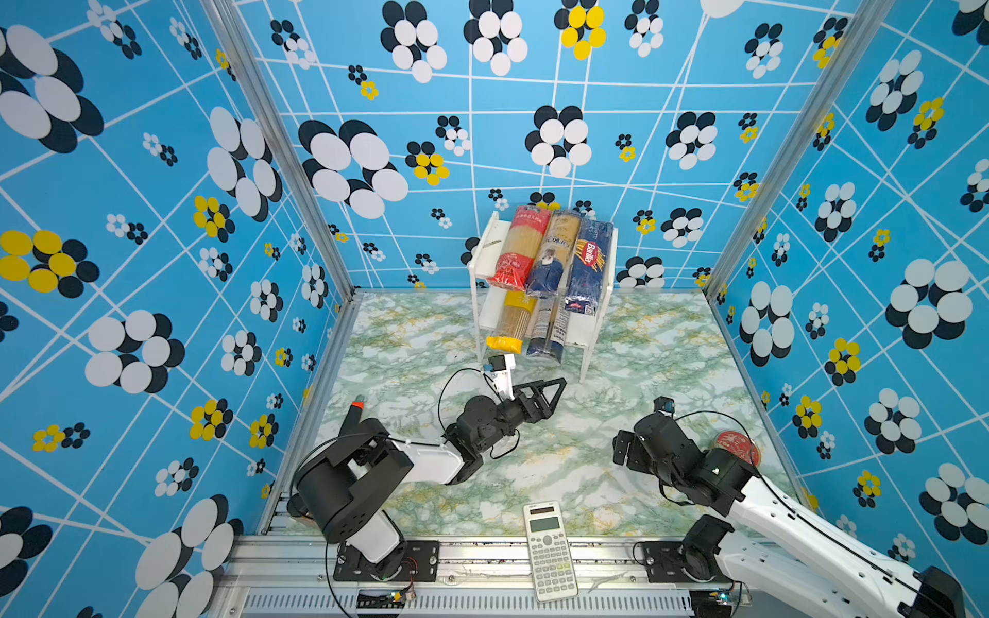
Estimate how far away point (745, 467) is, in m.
0.547
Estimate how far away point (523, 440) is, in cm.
92.0
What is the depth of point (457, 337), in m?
1.117
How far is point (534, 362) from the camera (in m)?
1.053
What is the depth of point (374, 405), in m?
0.974
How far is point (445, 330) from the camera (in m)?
1.134
